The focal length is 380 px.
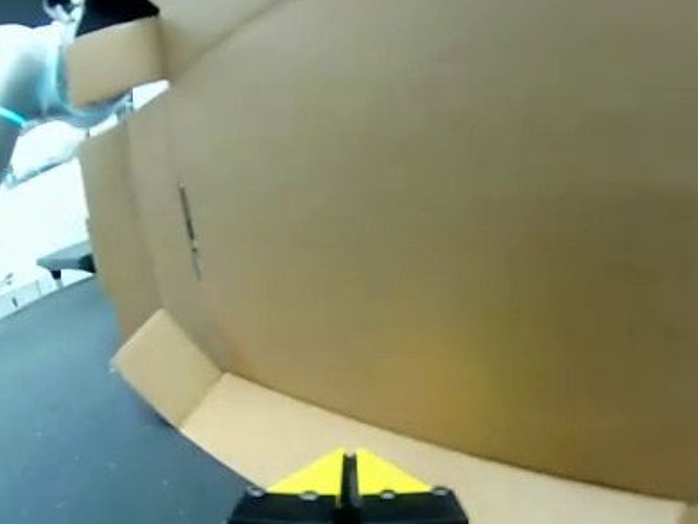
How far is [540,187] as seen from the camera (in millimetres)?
84

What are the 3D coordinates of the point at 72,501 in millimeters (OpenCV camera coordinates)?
(-112, 91, 96)

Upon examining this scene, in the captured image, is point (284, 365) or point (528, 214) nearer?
point (528, 214)

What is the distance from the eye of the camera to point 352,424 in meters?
0.142

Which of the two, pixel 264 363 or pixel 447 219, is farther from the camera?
pixel 264 363

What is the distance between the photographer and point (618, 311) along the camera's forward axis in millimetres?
77

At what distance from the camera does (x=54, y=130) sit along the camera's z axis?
5.111ft

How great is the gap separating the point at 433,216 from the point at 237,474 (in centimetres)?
11.1

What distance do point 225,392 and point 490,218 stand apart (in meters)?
0.151

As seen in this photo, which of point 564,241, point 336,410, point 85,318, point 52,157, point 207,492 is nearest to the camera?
point 564,241

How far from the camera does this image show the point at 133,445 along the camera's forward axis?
13.3 cm

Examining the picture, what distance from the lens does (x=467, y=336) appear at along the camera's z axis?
4.16 inches

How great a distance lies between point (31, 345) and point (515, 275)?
1.360 feet

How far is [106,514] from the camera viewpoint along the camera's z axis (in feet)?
0.305

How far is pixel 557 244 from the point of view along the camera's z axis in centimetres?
8.4

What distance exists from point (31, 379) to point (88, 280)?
0.397m

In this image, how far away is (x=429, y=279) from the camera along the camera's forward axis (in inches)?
4.30

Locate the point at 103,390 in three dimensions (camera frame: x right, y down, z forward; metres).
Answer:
(-0.150, 0.073, 0.183)

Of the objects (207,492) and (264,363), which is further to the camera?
(264,363)

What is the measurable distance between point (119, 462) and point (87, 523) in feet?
0.118

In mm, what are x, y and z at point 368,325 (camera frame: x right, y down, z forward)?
(7, 22, 127)

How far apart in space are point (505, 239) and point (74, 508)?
0.586 feet

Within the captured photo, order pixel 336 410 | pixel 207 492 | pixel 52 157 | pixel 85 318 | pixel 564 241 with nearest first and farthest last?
pixel 564 241, pixel 207 492, pixel 336 410, pixel 85 318, pixel 52 157
